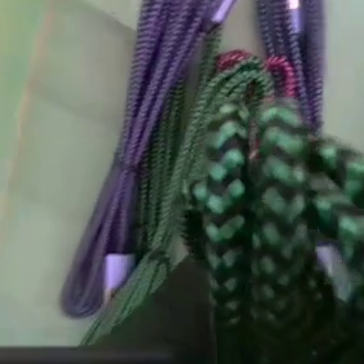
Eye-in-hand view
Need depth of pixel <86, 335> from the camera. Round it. 21 centimetres
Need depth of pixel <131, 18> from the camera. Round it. 19 centimetres
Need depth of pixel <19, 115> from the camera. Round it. 19 centimetres
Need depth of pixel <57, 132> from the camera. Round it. 20 centimetres
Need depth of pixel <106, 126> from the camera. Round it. 20 centimetres
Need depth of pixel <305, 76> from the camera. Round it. 19 centimetres
